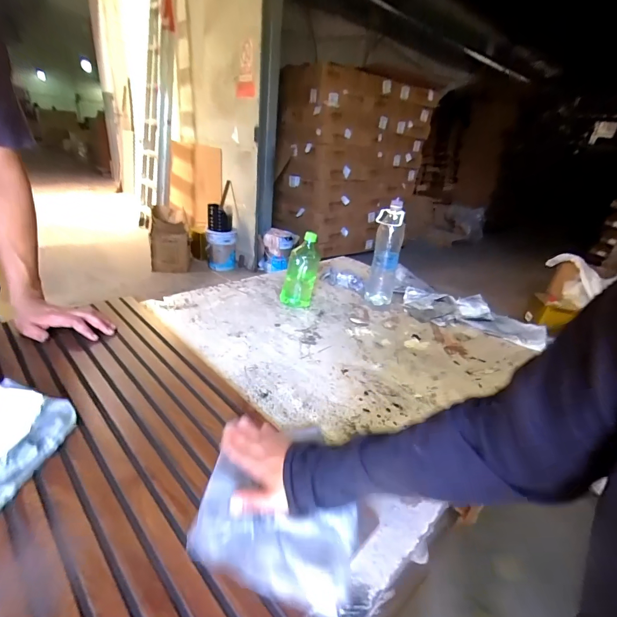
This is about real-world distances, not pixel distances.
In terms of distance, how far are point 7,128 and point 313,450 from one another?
84.4 cm

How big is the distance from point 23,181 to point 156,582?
0.77 meters

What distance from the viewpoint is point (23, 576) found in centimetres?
33.7

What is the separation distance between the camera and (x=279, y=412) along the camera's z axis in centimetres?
58.8

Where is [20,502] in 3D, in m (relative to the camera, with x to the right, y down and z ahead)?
(-0.332, 0.223, 0.394)

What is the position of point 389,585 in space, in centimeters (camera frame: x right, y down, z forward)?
(9.1, 30.8, 38.1)

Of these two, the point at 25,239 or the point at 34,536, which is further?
the point at 25,239

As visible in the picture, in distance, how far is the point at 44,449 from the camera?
17.51 inches

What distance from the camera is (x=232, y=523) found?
39.1cm

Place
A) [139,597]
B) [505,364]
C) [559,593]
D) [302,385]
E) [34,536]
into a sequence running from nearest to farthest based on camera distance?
[139,597] → [34,536] → [302,385] → [505,364] → [559,593]

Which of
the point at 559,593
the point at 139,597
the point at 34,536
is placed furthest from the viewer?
the point at 559,593

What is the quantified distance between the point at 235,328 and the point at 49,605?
547mm

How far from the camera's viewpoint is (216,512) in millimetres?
400

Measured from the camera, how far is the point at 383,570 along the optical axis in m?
0.39

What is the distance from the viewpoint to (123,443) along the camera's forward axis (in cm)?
48.2

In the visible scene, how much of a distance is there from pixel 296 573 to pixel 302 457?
11.5cm

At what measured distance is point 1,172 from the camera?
67.1 cm

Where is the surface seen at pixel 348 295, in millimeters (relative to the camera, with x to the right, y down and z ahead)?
(126, -40, 1072)

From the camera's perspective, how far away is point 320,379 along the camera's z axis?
2.230 feet

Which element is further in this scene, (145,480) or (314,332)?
(314,332)

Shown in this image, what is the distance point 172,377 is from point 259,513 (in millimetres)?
310

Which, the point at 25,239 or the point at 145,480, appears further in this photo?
the point at 25,239

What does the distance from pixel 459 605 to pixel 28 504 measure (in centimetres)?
129.2
